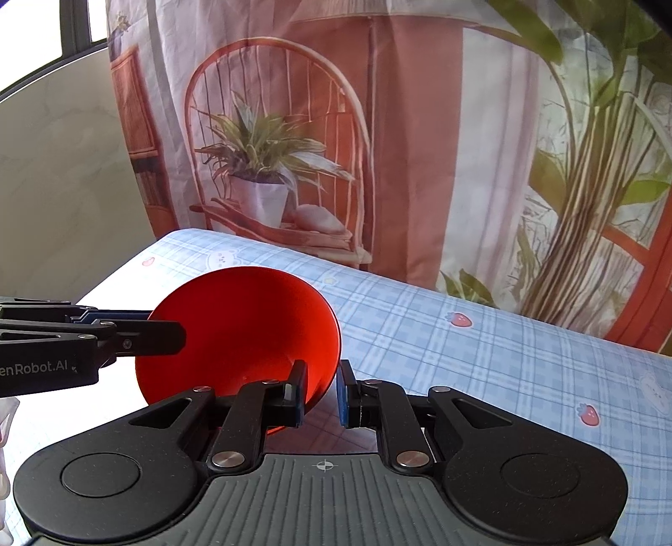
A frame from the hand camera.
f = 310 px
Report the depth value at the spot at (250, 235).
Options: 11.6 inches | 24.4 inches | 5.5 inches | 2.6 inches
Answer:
24.4 inches
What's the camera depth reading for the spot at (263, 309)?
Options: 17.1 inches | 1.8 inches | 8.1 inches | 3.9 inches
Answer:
8.1 inches
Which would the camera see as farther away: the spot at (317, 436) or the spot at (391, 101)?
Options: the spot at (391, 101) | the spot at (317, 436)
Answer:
the spot at (391, 101)
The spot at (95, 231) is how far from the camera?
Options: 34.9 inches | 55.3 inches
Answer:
34.9 inches
